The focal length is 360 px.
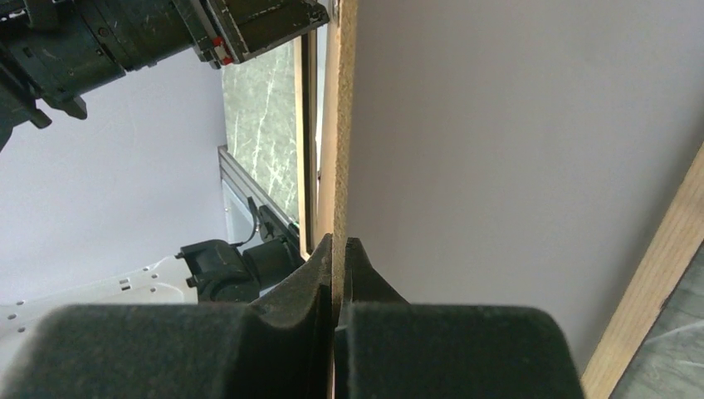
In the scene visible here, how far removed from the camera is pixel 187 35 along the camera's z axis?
26.4cm

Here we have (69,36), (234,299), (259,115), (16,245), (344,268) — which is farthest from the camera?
(16,245)

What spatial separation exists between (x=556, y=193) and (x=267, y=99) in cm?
38.8

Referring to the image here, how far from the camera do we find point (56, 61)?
0.782 feet

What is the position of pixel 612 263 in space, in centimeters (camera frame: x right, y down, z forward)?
(14.2, 3.6, 19.9)

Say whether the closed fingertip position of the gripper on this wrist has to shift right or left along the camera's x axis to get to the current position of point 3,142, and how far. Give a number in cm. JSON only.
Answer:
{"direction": "left", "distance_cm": 23.1}

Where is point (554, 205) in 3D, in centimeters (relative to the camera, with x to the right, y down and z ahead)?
(10.8, 0.4, 19.8)

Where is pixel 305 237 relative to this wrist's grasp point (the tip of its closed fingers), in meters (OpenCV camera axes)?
(-0.061, 0.030, 0.299)

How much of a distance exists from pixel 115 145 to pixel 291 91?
0.359m

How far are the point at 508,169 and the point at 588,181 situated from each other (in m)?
0.045

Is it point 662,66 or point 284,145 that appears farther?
point 284,145

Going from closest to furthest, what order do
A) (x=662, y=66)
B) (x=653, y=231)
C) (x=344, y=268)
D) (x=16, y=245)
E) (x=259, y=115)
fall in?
1. (x=344, y=268)
2. (x=662, y=66)
3. (x=653, y=231)
4. (x=259, y=115)
5. (x=16, y=245)

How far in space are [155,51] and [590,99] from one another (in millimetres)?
284

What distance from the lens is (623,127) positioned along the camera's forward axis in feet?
0.587

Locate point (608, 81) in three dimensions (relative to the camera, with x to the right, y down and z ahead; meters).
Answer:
(0.122, -0.056, 0.174)

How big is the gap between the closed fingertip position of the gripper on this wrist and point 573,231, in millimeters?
137

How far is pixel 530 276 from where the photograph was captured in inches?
8.25

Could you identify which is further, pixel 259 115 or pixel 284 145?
pixel 259 115

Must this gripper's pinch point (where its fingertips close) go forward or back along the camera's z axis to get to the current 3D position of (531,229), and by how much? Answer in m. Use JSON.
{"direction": "forward", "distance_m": 0.052}

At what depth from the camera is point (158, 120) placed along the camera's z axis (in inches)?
23.78

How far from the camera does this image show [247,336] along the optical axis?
0.034m

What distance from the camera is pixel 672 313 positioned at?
0.175 meters

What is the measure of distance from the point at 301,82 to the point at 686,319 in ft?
1.116

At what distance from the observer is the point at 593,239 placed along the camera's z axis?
200 millimetres

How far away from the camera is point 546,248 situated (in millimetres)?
205

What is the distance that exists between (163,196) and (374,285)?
69.6 cm

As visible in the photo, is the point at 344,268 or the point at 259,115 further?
the point at 259,115
